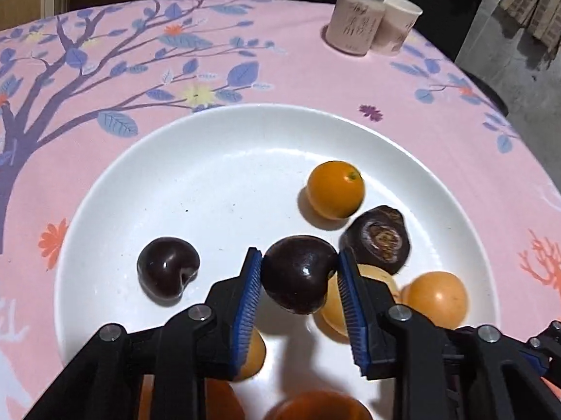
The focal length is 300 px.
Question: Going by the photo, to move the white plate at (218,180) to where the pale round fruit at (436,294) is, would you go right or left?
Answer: right

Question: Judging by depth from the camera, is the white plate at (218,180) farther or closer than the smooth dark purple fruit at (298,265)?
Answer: farther

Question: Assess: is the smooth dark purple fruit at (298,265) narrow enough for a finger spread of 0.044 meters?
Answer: yes

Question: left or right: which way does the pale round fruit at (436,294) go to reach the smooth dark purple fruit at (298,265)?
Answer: left

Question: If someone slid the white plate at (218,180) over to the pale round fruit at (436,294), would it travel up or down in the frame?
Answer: down

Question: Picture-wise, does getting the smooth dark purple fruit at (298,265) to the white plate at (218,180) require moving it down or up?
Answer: up

